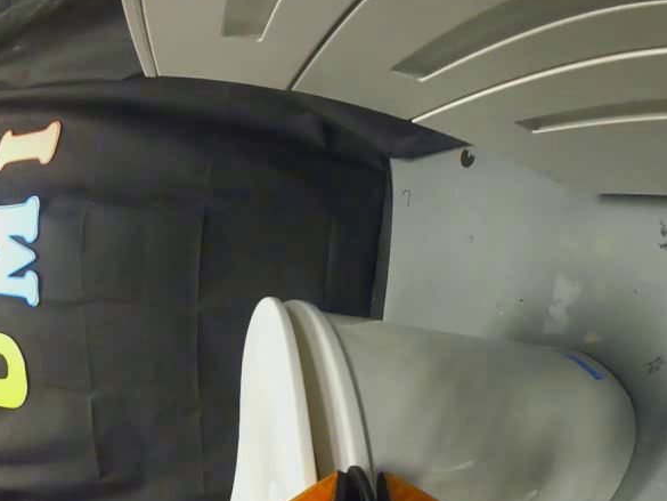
Between the point at (334, 48) and the point at (504, 205), the one that comes first in depth is the point at (334, 48).
Between the point at (441, 290) and the point at (627, 212), the one that comes first in depth is the point at (627, 212).
Between the point at (583, 71) and the point at (202, 398), the one that comes first in depth is the point at (583, 71).
From the lens, the point at (224, 243) is about 103.4 centimeters away.
Straight-line distance, the point at (441, 290) to the point at (202, 398): 76.4 centimeters.
